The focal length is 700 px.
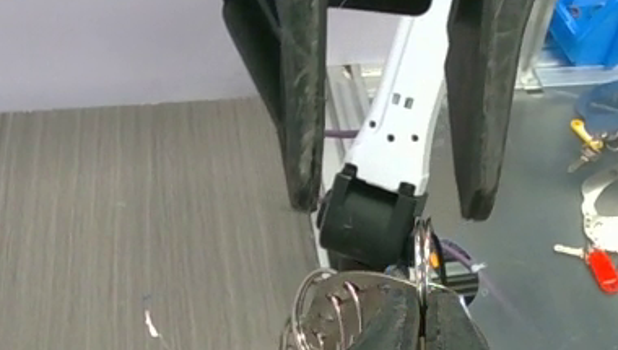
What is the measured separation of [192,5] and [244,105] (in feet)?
0.394

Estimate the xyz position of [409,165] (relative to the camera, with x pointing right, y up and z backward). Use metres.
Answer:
(0.077, 0.007, -0.529)

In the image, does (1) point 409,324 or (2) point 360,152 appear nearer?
(1) point 409,324

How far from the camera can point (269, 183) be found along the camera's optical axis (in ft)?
2.434

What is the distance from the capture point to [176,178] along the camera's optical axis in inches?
29.36

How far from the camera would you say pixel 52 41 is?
787 millimetres

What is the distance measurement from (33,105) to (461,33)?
0.721 meters

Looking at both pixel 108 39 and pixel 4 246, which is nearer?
pixel 4 246

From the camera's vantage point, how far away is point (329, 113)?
2.633 feet

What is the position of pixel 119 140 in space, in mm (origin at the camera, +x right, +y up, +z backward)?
(-193, 34, -780)

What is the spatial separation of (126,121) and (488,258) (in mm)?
413

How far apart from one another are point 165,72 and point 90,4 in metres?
0.106

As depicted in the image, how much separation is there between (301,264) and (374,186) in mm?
167

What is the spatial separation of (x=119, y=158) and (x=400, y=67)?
35.6cm

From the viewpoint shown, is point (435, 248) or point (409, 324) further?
point (435, 248)

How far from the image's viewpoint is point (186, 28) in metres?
0.791

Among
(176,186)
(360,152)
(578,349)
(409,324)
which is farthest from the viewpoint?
(176,186)

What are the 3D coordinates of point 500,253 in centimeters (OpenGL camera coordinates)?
(19.1, -7.8, -68.1)

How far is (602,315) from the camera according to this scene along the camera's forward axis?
63.0 centimetres

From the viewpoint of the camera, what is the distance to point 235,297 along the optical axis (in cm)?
64.9

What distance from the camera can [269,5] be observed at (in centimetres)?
18.2

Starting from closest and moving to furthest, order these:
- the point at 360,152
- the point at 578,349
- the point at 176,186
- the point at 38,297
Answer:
the point at 360,152 → the point at 578,349 → the point at 38,297 → the point at 176,186

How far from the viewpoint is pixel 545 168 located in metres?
0.760
